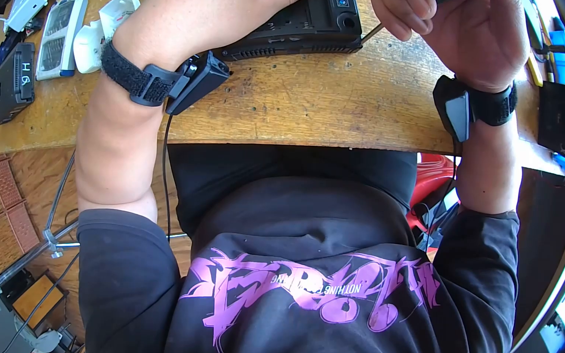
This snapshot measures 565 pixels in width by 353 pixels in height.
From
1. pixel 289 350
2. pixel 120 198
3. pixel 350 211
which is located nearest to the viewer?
pixel 289 350

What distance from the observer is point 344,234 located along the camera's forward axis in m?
0.299

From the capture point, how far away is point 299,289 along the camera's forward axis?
0.812 ft

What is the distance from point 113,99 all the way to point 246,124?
14.2 cm

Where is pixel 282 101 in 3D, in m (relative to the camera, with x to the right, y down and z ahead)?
(0.001, -0.081, 0.237)

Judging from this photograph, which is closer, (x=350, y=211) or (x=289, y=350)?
(x=289, y=350)

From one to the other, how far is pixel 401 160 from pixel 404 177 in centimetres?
3.6

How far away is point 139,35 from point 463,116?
10.64 inches

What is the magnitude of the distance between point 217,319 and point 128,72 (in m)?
0.249

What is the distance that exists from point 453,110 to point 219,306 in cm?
31.1

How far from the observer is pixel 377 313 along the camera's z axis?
21.5 cm

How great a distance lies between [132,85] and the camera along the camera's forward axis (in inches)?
4.92

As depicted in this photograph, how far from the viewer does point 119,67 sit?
115 mm

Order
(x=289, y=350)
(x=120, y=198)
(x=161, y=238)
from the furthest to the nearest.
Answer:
(x=161, y=238)
(x=120, y=198)
(x=289, y=350)

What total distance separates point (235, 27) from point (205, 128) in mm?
133

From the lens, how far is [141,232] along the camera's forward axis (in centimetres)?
23.4

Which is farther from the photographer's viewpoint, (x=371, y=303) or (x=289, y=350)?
(x=371, y=303)

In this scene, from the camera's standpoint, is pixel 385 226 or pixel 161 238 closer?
pixel 161 238

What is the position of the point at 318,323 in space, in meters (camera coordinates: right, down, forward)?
(0.042, 0.153, 0.201)

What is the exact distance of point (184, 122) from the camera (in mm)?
244

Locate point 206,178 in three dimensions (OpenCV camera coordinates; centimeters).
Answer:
(-14.5, 0.5, 42.0)

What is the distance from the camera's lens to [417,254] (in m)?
0.287

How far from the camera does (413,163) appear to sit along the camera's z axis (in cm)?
44.3
